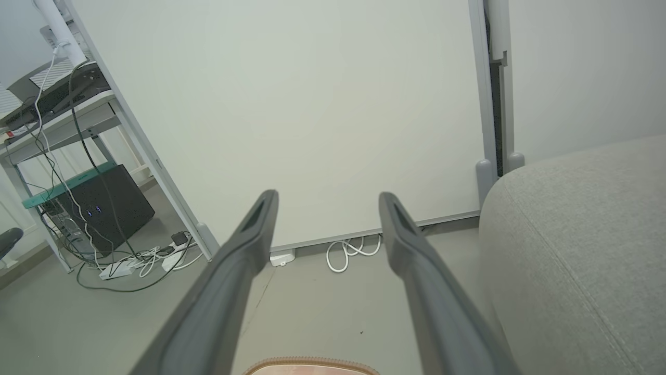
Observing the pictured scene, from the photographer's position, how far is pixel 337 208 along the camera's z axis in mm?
833

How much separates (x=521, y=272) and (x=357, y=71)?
0.536m

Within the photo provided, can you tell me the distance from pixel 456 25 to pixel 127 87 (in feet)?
2.975

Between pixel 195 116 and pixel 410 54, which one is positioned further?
pixel 195 116

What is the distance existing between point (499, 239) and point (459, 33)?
467 millimetres

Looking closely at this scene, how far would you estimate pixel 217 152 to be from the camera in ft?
2.613

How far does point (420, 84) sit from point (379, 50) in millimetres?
130

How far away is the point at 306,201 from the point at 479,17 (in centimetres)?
65.9

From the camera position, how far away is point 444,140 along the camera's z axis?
0.684 metres

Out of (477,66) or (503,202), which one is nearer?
(503,202)

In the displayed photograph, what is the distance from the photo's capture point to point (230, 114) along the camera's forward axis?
2.403ft

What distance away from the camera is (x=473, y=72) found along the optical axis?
0.599m

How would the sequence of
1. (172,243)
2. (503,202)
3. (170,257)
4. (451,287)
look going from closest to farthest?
(451,287) → (503,202) → (170,257) → (172,243)

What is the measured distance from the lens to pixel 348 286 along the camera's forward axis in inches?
30.57

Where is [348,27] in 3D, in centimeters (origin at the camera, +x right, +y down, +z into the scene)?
(4.3, -37.2, 59.0)

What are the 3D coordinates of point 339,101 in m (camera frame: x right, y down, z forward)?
(0.024, -0.223, 0.675)

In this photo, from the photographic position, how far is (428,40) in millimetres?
581

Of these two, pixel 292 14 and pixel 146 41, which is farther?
pixel 146 41

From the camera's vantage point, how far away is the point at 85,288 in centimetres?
132.6

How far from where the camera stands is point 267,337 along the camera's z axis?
0.706m

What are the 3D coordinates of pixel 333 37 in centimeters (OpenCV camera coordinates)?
(0.6, -35.5, 60.5)

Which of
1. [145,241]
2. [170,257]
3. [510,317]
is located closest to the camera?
[510,317]

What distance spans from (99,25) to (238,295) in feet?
3.180
